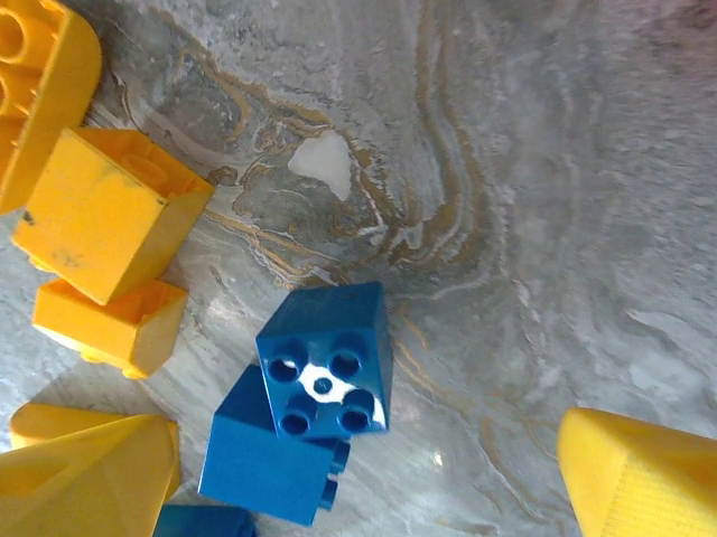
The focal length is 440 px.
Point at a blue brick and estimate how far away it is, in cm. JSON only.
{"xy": [325, 344], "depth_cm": 11.3}
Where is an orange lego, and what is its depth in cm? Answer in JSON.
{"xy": [128, 335], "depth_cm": 12.6}
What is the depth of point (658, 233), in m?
0.134
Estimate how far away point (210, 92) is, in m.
0.135
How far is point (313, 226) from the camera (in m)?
0.144
